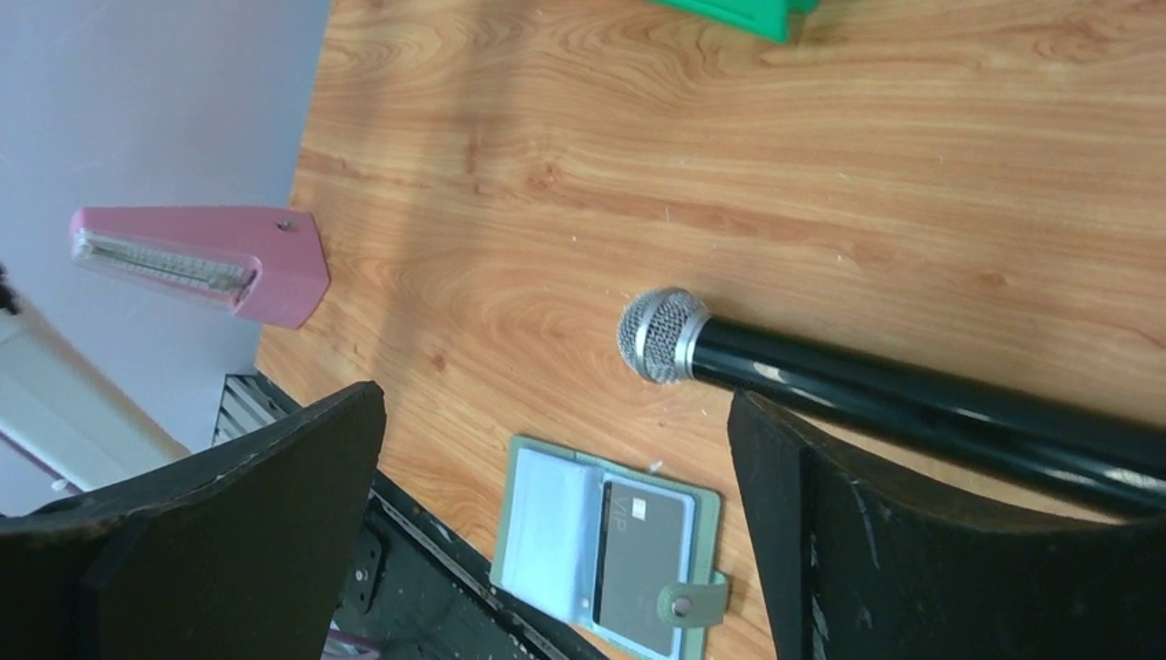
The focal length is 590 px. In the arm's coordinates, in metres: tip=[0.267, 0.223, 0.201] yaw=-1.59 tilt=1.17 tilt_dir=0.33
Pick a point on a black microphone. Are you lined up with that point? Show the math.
Black microphone: at (1082, 454)
Going straight down, the gripper lands at: (806, 409)
Gap right in the picture ≈ 0.103 m
Gap up in the picture ≈ -0.017 m
Picture right, in the arm's axes = (cos(yaw), sin(yaw)) = (cos(-1.59), sin(-1.59)) = (-0.019, -1.000)
Picture up, in the arm's axes = (-sin(yaw), cos(yaw)) = (1.000, -0.019)
Move = gap right × picture right + gap up × picture up = 0.103 × (-0.019, -1.000) + (-0.017) × (1.000, -0.019) = (-0.019, -0.103) m
Target = tip + move = (0.267, 0.223) + (-0.019, -0.103) = (0.248, 0.120) m
Length of the move = √((-0.019)² + (-0.103)²) = 0.105 m
Lined up (within 0.02 m)? 0.105 ≥ 0.02, so no
